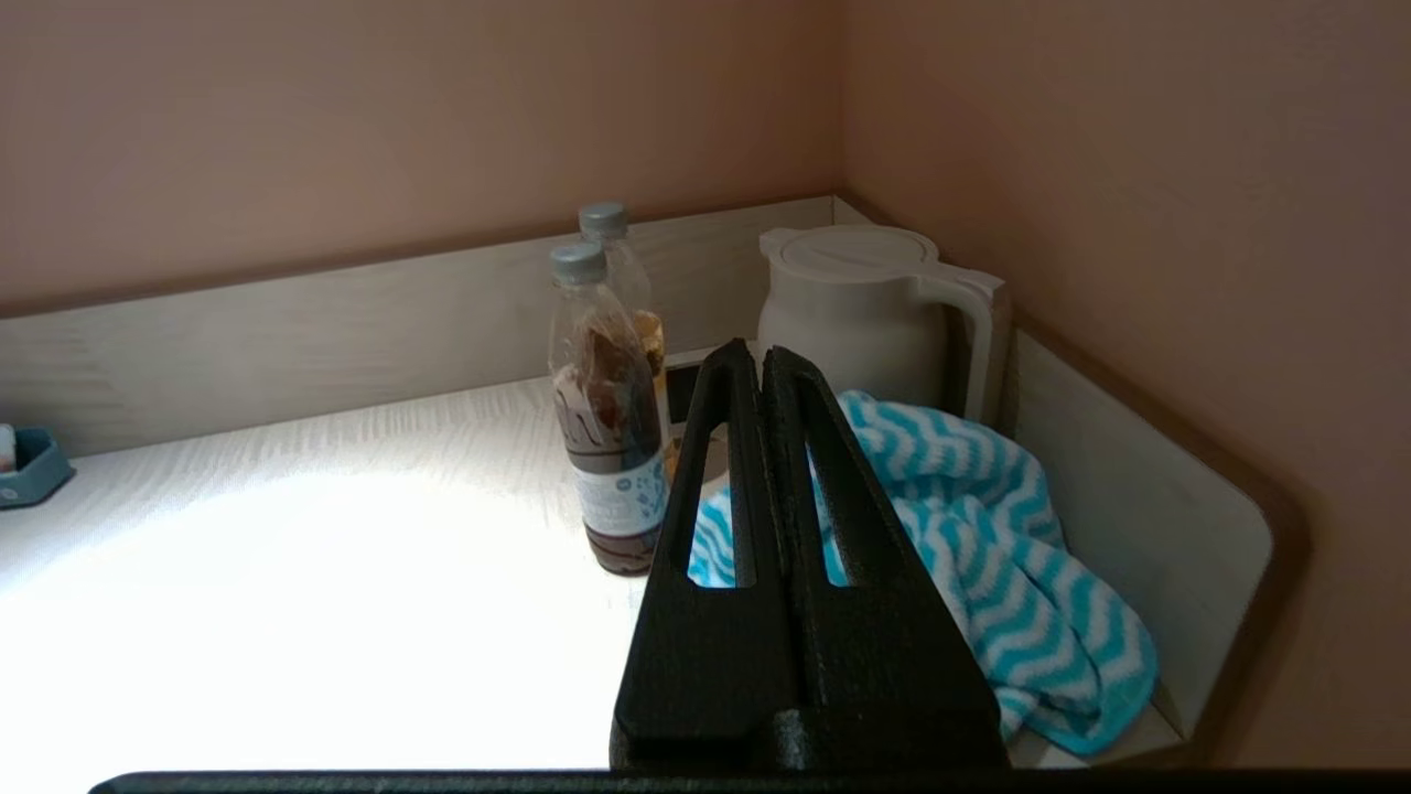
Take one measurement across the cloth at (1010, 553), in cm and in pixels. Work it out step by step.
Real size ≈ 19.1 cm
Edges: (940, 412), (1106, 745)
Size in the image = √((1106 - 940)² + (745 - 412)²) = 372 px
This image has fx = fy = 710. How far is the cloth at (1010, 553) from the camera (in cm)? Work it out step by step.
Depth = focal length · real size / size in the image = 710 · 19.1 / 372 = 36.5 cm
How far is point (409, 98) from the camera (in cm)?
62.9
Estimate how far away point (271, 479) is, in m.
0.662
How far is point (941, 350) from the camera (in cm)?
48.9
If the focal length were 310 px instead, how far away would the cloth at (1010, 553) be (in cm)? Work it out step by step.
Depth = focal length · real size / size in the image = 310 · 19.1 / 372 = 15.9 cm
